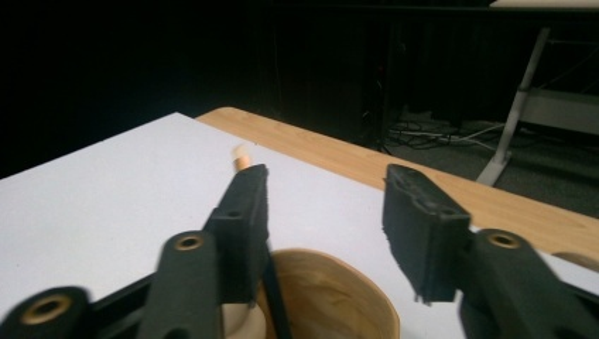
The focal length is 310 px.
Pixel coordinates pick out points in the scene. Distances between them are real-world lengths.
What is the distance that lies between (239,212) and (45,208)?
36.0 cm

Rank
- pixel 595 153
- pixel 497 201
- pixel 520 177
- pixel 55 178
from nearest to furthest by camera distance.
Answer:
pixel 497 201 < pixel 55 178 < pixel 520 177 < pixel 595 153

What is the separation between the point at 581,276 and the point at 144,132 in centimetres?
52.5

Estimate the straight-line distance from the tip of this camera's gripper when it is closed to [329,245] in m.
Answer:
0.158

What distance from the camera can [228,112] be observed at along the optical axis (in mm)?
559

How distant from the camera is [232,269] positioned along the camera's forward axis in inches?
2.85

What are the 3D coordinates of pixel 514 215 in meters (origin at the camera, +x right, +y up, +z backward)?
(0.213, -0.046, -0.300)

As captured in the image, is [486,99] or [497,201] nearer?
[497,201]

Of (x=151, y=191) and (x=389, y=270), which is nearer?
(x=389, y=270)

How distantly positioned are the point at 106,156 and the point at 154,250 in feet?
0.725

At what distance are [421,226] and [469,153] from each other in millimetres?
1772

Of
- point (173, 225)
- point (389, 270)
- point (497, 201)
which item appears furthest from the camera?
point (497, 201)

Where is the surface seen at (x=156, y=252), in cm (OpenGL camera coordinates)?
(-12.3, -7.1, -26.3)

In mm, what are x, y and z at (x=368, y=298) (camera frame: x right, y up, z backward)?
(31, -59, -139)

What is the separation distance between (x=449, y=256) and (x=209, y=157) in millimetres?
357

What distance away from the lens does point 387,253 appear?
0.813 ft

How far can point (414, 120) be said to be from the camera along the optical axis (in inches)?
76.77

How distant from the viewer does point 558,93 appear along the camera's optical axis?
4.161 feet

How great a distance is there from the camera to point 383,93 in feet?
4.723

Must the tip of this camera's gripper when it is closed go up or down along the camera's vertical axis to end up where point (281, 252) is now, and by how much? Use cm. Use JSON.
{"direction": "down", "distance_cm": 3.5}

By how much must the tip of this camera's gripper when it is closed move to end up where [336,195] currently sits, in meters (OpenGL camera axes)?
(0.030, -0.020, -0.201)

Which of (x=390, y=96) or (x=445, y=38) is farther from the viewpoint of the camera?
(x=445, y=38)

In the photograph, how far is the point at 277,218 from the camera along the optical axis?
11.44 inches

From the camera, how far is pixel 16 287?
0.240m

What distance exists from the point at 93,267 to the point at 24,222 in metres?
0.122

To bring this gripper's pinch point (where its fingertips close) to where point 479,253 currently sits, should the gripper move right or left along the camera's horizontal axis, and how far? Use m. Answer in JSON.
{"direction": "right", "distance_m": 0.028}

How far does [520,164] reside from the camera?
4.867ft
